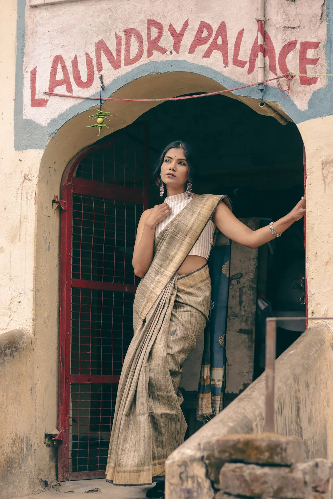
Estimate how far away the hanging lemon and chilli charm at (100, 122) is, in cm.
466.8
